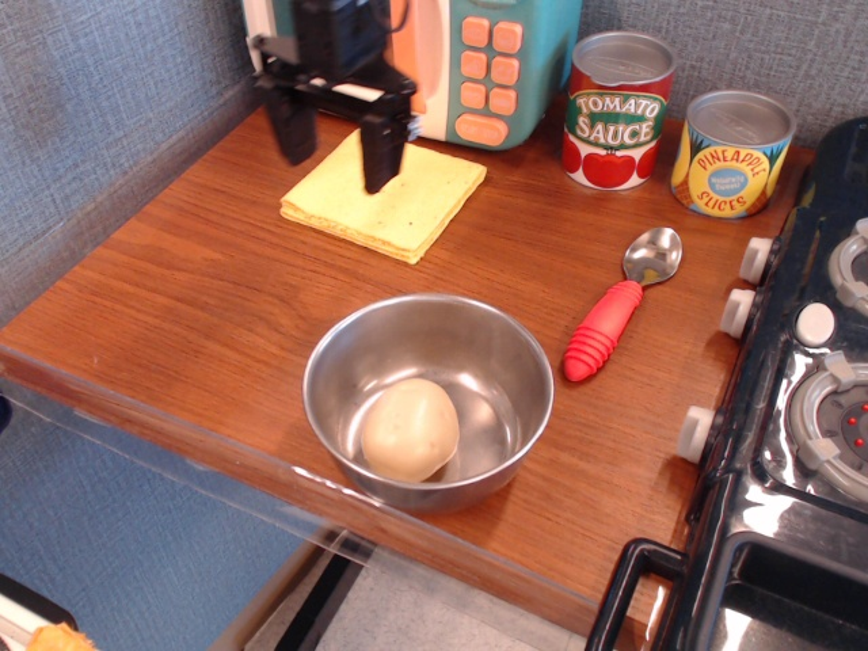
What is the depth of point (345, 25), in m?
0.395
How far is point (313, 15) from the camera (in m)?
0.392
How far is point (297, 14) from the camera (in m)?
0.398
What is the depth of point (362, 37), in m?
0.411
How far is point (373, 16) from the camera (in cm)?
41.2
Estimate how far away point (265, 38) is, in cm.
44.0
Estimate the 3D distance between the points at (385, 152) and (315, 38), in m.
0.064
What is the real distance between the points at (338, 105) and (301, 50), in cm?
3.3
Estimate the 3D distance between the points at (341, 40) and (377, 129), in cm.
4.5
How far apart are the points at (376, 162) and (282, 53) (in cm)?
7.4
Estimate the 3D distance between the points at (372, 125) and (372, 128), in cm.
0.2
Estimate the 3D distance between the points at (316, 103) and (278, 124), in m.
0.027
